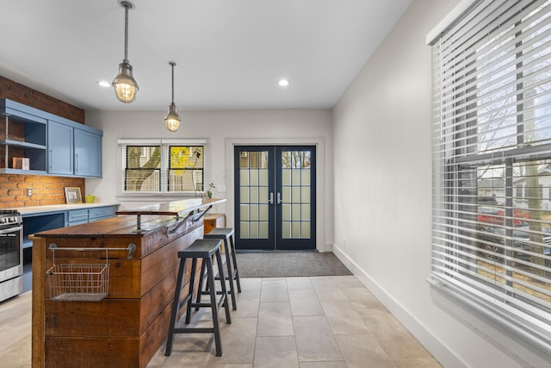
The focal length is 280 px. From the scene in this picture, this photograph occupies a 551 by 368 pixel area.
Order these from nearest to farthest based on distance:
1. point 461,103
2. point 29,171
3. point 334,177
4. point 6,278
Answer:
point 461,103 → point 6,278 → point 29,171 → point 334,177

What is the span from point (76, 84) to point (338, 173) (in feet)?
14.2

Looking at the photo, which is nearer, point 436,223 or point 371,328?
point 436,223

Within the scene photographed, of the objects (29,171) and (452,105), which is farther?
(29,171)

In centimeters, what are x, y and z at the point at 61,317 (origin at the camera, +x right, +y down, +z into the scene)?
(-140, 87, 181)

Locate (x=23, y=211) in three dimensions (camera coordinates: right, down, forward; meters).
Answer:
(-3.09, 0.34, 3.40)

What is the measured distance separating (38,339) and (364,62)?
397 cm

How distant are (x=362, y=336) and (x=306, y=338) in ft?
1.54

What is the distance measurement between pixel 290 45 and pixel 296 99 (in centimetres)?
178

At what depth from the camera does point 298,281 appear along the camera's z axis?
3.63 meters

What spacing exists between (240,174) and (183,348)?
11.7 feet

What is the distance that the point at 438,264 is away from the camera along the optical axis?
6.53 feet

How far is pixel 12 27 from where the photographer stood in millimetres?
2625

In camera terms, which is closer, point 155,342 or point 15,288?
point 155,342

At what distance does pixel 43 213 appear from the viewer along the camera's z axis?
3.60 m

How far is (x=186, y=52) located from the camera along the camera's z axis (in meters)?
3.12

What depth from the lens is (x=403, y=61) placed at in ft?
8.10

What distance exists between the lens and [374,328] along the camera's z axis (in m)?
2.43

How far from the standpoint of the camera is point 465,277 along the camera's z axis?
1.71 m

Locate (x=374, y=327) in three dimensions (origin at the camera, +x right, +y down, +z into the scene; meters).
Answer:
(0.88, 1.27, 2.44)

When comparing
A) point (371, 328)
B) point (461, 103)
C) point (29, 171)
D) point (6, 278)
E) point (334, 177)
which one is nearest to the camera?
point (461, 103)

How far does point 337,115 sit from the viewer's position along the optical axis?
4.91 m

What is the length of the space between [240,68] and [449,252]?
119 inches
